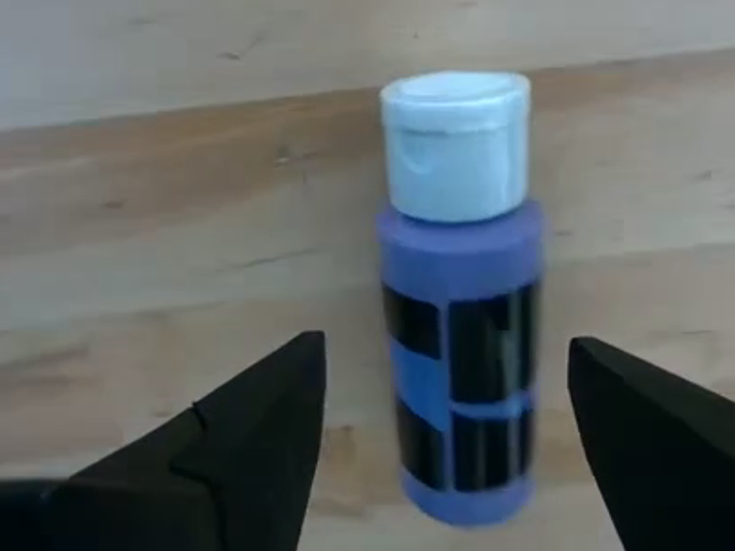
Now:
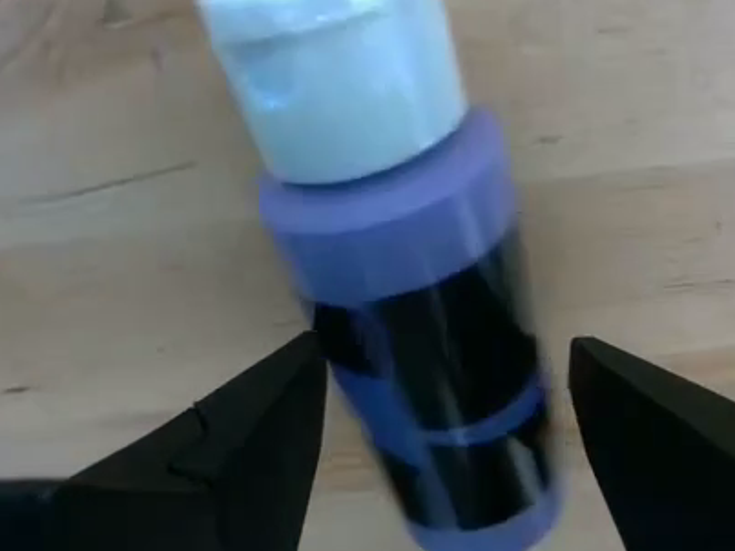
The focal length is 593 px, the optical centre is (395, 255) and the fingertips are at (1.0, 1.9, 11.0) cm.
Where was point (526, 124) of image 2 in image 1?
[551, 221]
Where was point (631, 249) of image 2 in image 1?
[613, 308]
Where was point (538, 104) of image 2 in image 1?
[560, 209]
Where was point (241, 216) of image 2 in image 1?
[346, 285]
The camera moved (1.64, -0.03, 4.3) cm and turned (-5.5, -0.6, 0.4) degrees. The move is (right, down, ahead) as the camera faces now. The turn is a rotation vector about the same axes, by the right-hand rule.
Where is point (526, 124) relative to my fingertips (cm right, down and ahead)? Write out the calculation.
Same point in image 1: (551, 221)
Lens distortion: small
Corrected for the turn = (551, 221) rotated by (5.5, 0.6, -0.4) degrees = (559, 162)
Parallax in y = 162 - 124 = 38 px
Pixels from centre = 162 - 255 = -93 px
Depth = (focal length × move down - pixels from centre × move ahead) / parallax = (593 × (-0.03) - (-93) × 4.3) / 38 = (-17.79 - (-399.9)) / 38 = 382.11 / 38 = 10.1 cm
Right of the camera = (x - centre x) × depth / focal length = (526 - 395) × 10.1 / 593 = 2.2 cm
Down from the camera = (y - centre y) × depth / focal length = (124 - 255) × 10.1 / 593 = -2.2 cm
Offset = (right, down, depth) - fingertips = (2.2, -2.2, 10.1) - (1.0, 1.9, 11.0) = (1.2, -4.1, -0.9) cm
Between the fingers? no
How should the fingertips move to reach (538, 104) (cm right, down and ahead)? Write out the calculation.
Same point in image 1: (560, 209)
Lens distortion: small
Corrected for the turn = (560, 209) rotated by (5.5, 0.6, -0.4) degrees = (568, 150)
Parallax in y = 150 - 104 = 46 px
Pixels from centre = 150 - 255 = -105 px
Depth = (focal length × move down - pixels from centre × move ahead) / parallax = (593 × (-0.03) - (-105) × 4.3) / 46 = (-17.79 - (-451.5)) / 46 = 433.71 / 46 = 9.4 cm
Right of the camera = (x - centre x) × depth / focal length = (538 - 395) × 9.4 / 593 = 2.3 cm
Down from the camera = (y - centre y) × depth / focal length = (104 - 255) × 9.4 / 593 = -2.4 cm
Offset = (right, down, depth) - fingertips = (2.3, -2.4, 9.4) - (1.0, 1.9, 11.0) = (1.3, -4.3, -1.6) cm
Between the fingers? no
